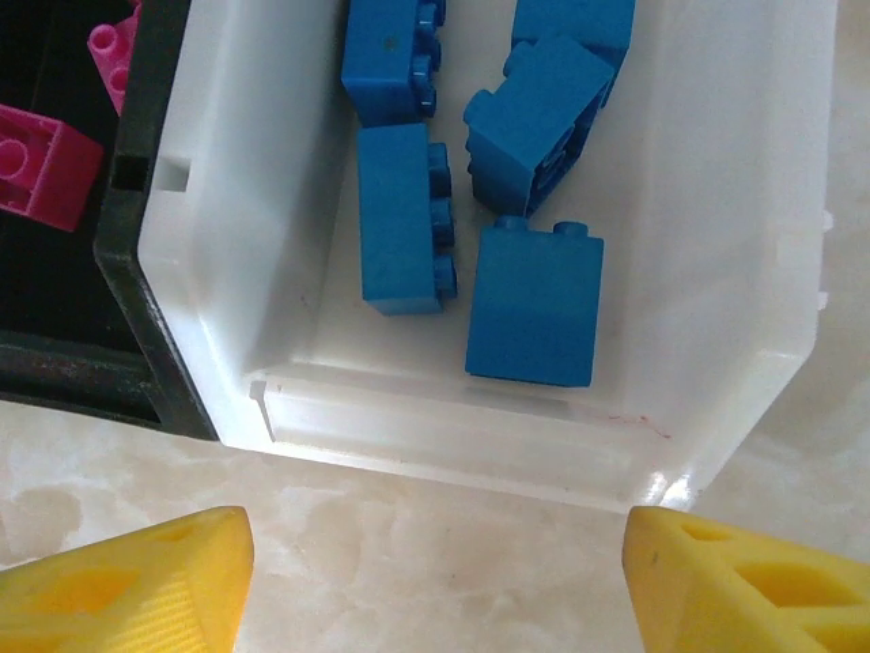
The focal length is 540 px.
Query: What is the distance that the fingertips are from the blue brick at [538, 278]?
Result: 70 millimeters
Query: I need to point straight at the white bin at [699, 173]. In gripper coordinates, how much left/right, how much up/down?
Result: right 63 millimeters and up 51 millimeters
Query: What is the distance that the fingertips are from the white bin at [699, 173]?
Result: 102 millimeters
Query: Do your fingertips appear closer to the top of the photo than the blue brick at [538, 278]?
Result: no
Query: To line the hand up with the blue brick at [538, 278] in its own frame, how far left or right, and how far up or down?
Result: right 26 millimeters and up 26 millimeters
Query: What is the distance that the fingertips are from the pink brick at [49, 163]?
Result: 164 millimeters
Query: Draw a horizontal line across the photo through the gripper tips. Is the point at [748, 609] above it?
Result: no
